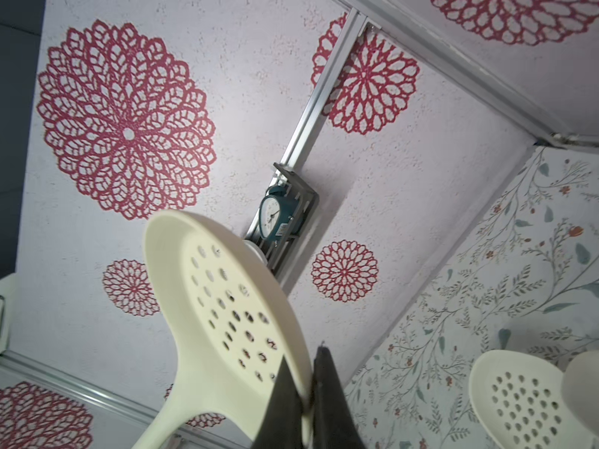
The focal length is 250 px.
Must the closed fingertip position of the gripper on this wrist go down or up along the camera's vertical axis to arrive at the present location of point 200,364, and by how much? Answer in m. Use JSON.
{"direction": "down", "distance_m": 0.030}

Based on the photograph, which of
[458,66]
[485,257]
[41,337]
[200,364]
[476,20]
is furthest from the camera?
[41,337]

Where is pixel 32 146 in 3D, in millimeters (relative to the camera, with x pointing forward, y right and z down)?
(578, -600, -163)

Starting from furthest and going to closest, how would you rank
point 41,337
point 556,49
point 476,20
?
1. point 41,337
2. point 476,20
3. point 556,49

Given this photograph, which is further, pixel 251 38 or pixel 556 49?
pixel 251 38

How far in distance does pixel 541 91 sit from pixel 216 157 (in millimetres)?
611

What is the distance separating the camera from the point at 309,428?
2.93 inches

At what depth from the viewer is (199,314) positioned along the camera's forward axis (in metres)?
0.151

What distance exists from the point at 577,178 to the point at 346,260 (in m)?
0.442

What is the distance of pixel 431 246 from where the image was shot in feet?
2.030

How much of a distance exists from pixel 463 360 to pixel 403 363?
0.507 ft

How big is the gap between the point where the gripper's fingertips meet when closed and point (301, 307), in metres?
0.631

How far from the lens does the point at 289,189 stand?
0.487 m

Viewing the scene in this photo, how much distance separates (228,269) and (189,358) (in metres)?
0.077

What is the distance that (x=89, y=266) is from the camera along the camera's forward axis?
68.3cm

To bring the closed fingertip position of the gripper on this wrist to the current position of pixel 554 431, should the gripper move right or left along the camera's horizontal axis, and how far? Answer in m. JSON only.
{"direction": "right", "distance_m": 0.289}

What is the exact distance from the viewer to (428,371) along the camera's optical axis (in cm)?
48.0

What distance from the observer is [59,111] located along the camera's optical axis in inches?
21.56

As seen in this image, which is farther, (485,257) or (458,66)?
(485,257)

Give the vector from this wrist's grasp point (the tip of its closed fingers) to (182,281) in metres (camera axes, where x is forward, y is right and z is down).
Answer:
(0.048, -0.069, -0.019)

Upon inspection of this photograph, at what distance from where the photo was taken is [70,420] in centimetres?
78.1

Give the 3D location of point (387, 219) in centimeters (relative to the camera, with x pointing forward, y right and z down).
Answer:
(60.6, 21.5, -1.3)

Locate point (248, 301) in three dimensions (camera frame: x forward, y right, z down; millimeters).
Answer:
(119, -24, 33)

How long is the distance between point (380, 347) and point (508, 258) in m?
0.364

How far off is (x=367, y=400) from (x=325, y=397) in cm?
66.4

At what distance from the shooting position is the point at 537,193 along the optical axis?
0.430 m
